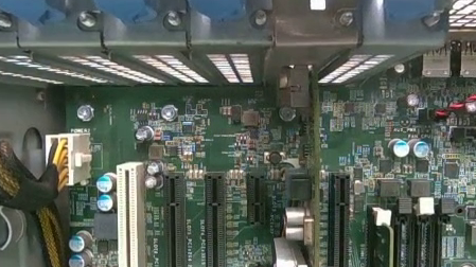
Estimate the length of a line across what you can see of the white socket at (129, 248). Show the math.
True span ≈ 1.3 cm
Edges: (118, 248), (146, 248)
Apparent span = 146 − 118 = 28 px
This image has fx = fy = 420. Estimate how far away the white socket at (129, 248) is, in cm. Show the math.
Distance from the camera = focal length × true span ÷ apparent span = 420 × 1.3 ÷ 28 = 19.5 cm
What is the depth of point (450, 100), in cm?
20.9
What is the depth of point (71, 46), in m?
0.100
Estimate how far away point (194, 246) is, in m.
0.210
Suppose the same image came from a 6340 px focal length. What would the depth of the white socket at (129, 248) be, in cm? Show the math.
Distance from the camera = focal length × true span ÷ apparent span = 6340 × 1.3 ÷ 28 = 294.4 cm
